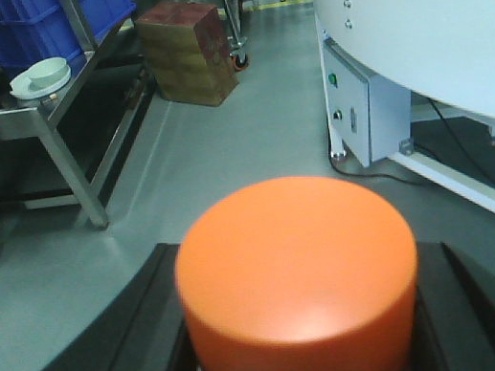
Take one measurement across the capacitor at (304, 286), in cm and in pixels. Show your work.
Actual span: about 4.2 cm
Edge pixels: (177, 286), (416, 286)
Span in the image = 416 - 177 = 239 px
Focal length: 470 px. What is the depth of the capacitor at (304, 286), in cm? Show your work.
Distance = focal length * actual span / span in the image = 470 * 4.2 / 239 = 8.3 cm
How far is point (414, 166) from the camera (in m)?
1.372
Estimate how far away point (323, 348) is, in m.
0.072
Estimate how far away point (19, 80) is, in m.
1.392
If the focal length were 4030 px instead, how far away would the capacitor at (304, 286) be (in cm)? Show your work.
Distance = focal length * actual span / span in the image = 4030 * 4.2 / 239 = 70.8 cm
